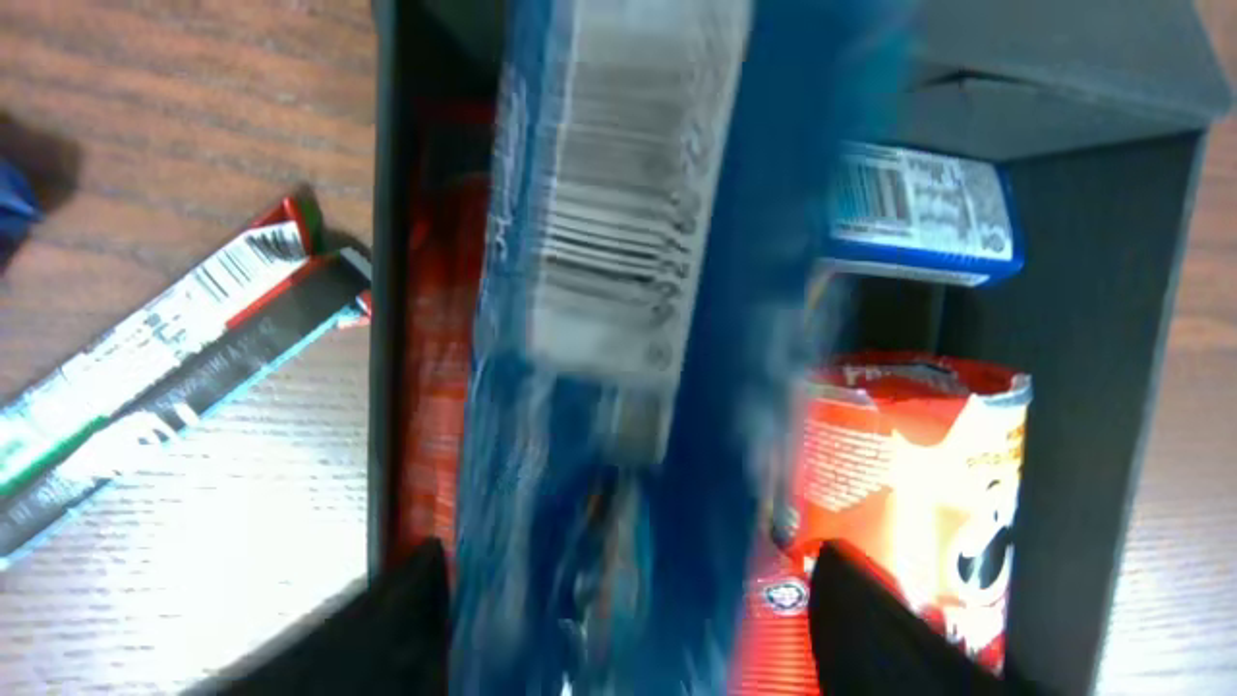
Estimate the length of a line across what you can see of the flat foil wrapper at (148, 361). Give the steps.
Real size ≈ 2.9 cm
Edges: (122, 322), (192, 424)
Size in pixels = sqrt((192 - 122)^2 + (424 - 322)^2) = 124 px
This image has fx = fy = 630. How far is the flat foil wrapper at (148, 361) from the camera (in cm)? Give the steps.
Depth = focal length * real size / size in pixels = 630 * 2.9 / 124 = 14.7 cm
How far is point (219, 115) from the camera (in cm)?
16.3
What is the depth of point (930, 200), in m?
0.193
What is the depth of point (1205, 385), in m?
0.287
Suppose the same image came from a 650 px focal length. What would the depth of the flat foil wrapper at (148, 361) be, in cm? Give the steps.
Depth = focal length * real size / size in pixels = 650 * 2.9 / 124 = 15.2 cm
